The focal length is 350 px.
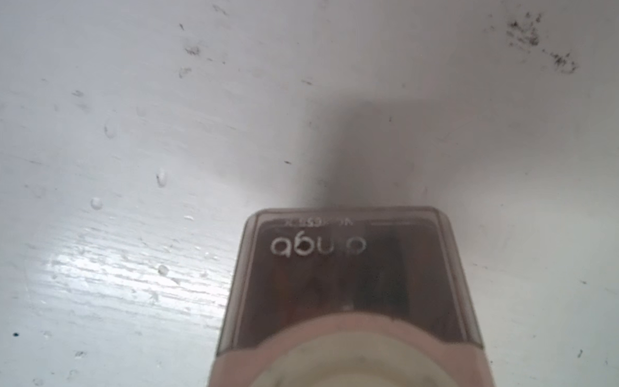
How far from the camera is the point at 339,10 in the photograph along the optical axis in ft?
0.387

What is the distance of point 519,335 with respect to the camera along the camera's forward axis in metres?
0.159

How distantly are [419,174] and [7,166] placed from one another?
0.469ft

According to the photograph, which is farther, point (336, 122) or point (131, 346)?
point (131, 346)

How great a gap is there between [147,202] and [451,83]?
11.8 centimetres

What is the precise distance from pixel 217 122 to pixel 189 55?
2.1cm

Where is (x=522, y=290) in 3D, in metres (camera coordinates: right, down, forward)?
(0.099, 0.042, 0.151)

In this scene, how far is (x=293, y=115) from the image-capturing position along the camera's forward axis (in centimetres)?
12.7

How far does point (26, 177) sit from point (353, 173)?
0.366 feet

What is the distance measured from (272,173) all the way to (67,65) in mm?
69

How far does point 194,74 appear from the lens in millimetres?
123

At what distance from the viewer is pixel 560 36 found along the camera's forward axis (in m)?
0.121

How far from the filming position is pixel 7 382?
157 mm

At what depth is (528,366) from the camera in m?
0.164

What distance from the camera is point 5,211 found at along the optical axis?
13.6 centimetres

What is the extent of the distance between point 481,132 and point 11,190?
0.168 m

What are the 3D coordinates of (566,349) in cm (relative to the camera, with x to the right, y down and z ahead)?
(13.1, 7.4, 16.2)

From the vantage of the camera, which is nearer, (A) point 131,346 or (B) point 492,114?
(B) point 492,114

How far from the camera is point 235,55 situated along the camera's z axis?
0.121 m

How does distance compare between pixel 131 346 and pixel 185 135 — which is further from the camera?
pixel 131 346

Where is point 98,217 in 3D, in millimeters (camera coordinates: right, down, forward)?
(-75, 8, 137)
